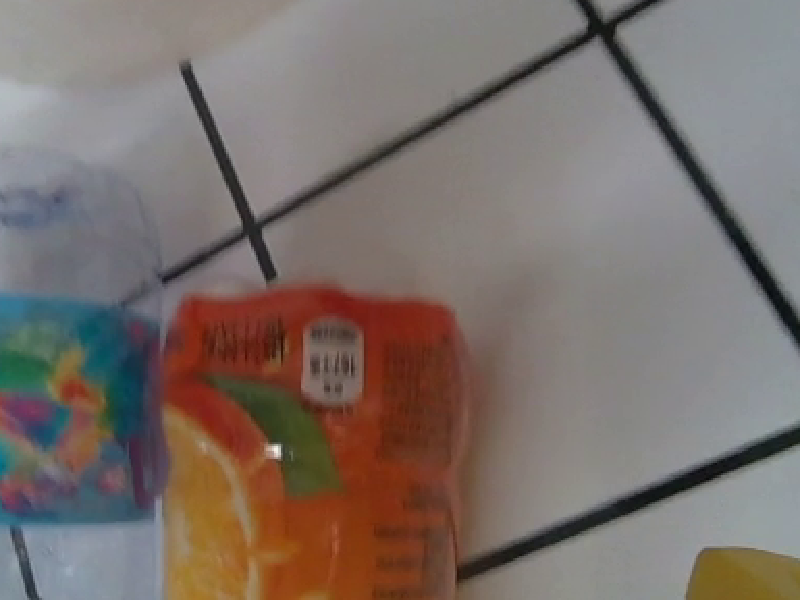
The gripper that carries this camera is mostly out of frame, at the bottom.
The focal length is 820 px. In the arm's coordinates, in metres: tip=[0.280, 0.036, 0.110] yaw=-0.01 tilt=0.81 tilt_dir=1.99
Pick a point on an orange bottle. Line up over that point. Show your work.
Orange bottle: at (314, 399)
Going straight down, the gripper lands at: (420, 565)
Gap right in the image ≈ -0.013 m
Gap up in the image ≈ 0.028 m
Image right, in the arm's axes = (cos(yaw), sin(yaw)) = (cos(-0.01), sin(-0.01)) = (1.000, -0.010)
Image up, in the arm's axes = (-sin(yaw), cos(yaw)) = (0.010, 1.000)
Move = gap right * image right + gap up * image up = -0.013 * (1.000, -0.010) + 0.028 * (0.010, 1.000) = (-0.013, 0.028) m
Goal = tip + move = (0.280, 0.036) + (-0.013, 0.028) = (0.267, 0.064) m
Length of the move = sqrt((-0.013)^2 + 0.028^2) = 0.031 m
Lined up before the move (within 0.02 m)? 0.031 >= 0.02, so no
